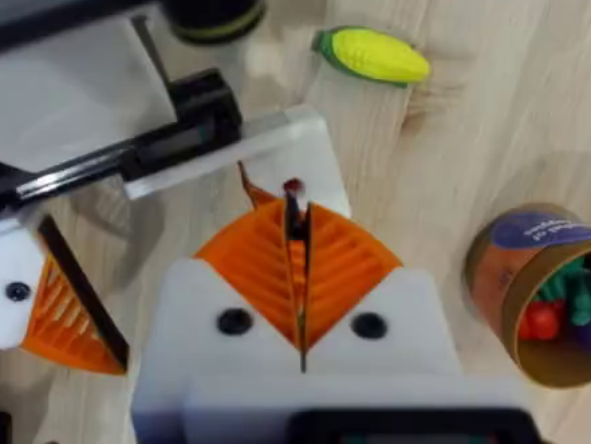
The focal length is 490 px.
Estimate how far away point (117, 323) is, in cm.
43.3
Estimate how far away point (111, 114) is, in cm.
15.7
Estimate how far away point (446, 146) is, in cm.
42.9
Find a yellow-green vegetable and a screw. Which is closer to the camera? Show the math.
Yellow-green vegetable: pixel (362, 52), depth ≈ 35.7 cm
Screw: pixel (235, 322), depth ≈ 14.0 cm
Depths: 14.0 < 35.7
Closer: screw
